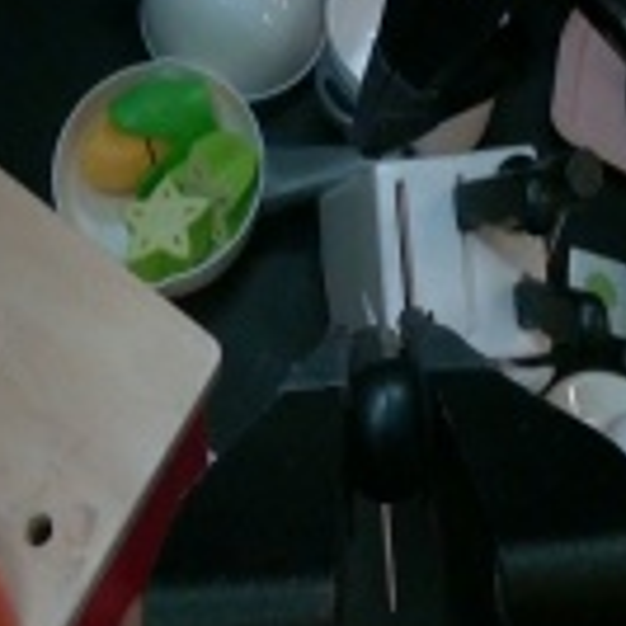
Which is closest to the camera between the point at 232,411 and the point at 190,600? -> The point at 190,600
Give me the depth of the point at 590,623. -> ~0.071 meters
Distance to the point at 167,152 exceeds distance to the point at 548,571 by how much? -> ~0.326 meters
Between the point at 40,378 and the point at 289,336, which is nearer the lens? -> The point at 40,378
Tell me how far it is between the point at 232,411 and the point at 289,336. -> ~0.043 meters
